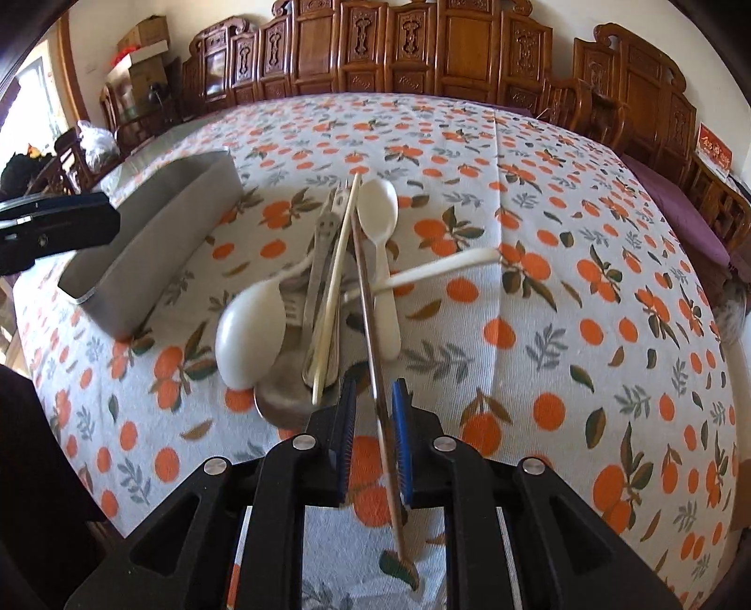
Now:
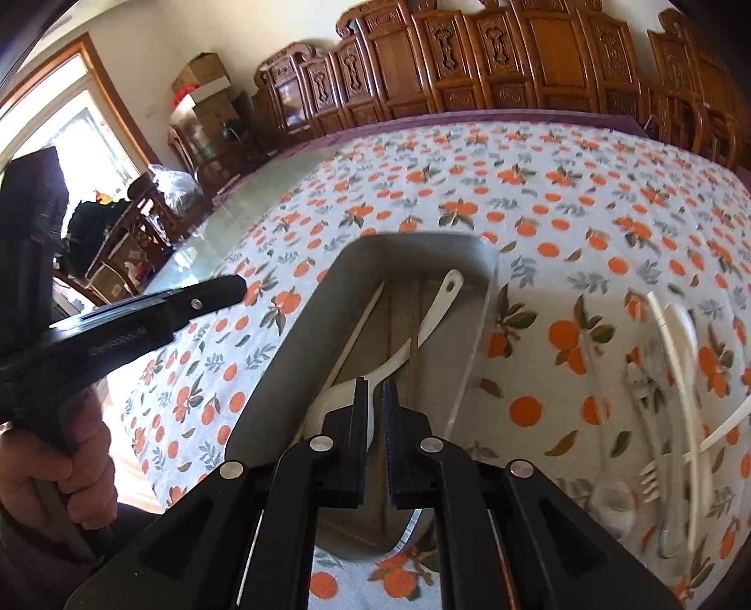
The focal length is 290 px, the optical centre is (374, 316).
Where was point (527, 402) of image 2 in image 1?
[226, 246]
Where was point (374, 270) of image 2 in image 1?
[180, 184]
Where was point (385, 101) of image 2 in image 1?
[294, 79]
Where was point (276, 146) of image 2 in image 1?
[192, 112]
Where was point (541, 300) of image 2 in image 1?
[274, 192]
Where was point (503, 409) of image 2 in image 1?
[210, 251]
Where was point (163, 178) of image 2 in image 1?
[88, 134]
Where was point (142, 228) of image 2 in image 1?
[60, 179]
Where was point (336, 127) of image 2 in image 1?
[248, 99]
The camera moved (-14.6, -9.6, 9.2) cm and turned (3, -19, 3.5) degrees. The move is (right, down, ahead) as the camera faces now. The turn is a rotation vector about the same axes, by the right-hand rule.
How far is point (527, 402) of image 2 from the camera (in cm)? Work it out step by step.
Match in image 1: (226, 246)
Lens distortion: too large to triangulate
Depth ≈ 15.8 cm
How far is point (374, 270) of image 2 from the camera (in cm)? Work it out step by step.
Match in image 1: (180, 184)
Lens distortion: too large to triangulate
Depth ≈ 25.2 cm
